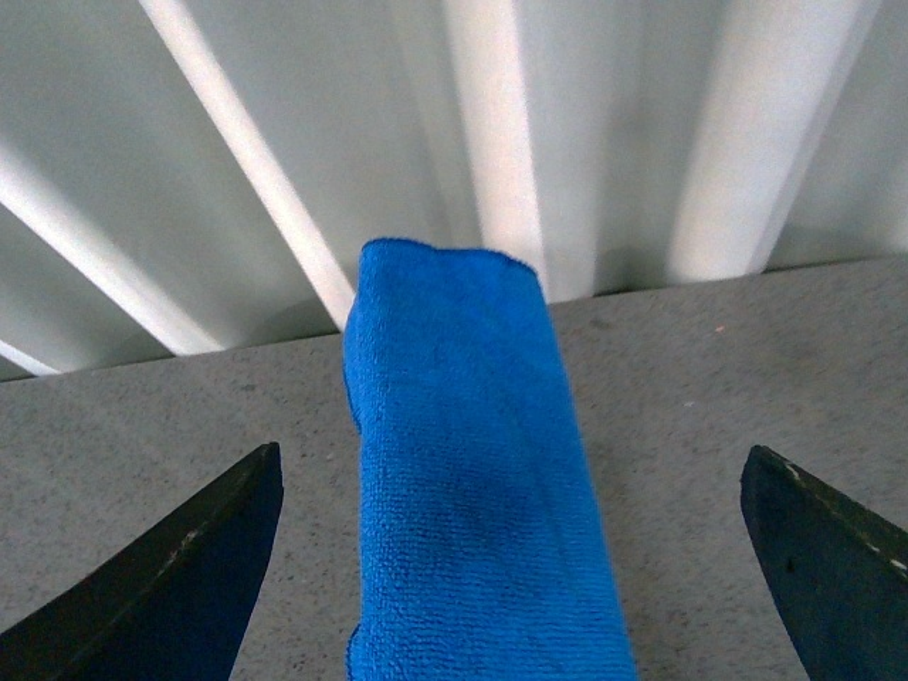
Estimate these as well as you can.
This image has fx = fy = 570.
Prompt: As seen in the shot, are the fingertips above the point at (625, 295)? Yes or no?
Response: No.

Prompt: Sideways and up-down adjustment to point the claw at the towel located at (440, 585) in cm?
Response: Just 1.3 cm to the left and 10.3 cm down.

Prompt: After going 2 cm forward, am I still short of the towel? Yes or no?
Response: Yes

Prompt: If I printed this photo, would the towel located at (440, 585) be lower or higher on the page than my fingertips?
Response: The towel located at (440, 585) is lower in the photo.

